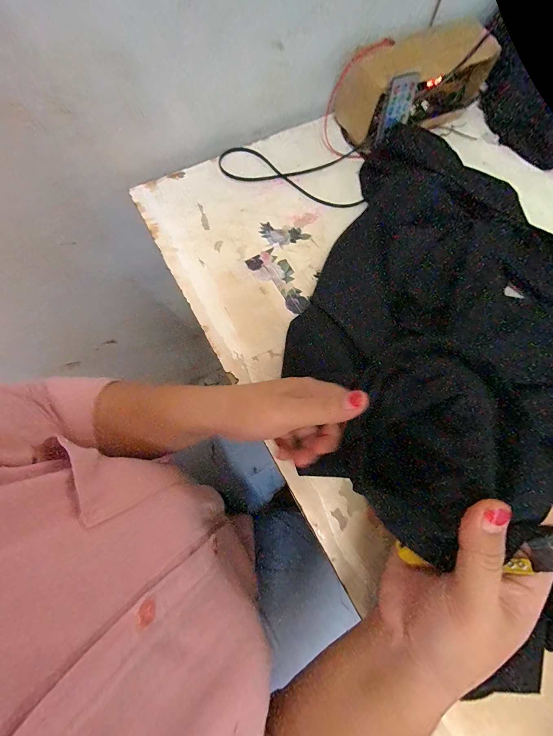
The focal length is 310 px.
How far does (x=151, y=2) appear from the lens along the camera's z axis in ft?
0.823

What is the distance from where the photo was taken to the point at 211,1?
11.37 inches

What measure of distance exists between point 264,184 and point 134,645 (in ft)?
1.512

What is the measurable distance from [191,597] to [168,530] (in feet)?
0.153

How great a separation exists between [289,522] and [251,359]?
26.3cm

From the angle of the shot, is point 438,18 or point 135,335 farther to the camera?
point 135,335

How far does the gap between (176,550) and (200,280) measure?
0.905ft

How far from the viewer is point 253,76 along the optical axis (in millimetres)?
379

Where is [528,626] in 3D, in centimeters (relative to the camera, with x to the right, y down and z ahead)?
(12.8, 13.2, 15.7)

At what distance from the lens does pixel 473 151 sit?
434 millimetres

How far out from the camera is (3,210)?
1.162 feet

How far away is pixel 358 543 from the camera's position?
0.927ft

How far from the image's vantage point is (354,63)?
14.48 inches

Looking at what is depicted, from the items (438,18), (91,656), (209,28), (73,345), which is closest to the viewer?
(91,656)

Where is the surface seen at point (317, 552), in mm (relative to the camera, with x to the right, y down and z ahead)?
(56, 253, 422)

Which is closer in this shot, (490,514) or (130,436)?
(490,514)

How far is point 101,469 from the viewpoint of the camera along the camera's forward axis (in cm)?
22.5

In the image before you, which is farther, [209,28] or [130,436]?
[209,28]

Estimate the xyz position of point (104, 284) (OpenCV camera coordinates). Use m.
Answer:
(-0.298, -0.146, 0.536)

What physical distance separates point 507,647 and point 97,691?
0.669 feet

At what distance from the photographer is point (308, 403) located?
8.33 inches

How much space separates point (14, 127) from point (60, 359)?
16.32 inches

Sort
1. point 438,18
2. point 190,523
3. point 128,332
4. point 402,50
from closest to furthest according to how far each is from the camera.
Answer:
1. point 190,523
2. point 402,50
3. point 438,18
4. point 128,332
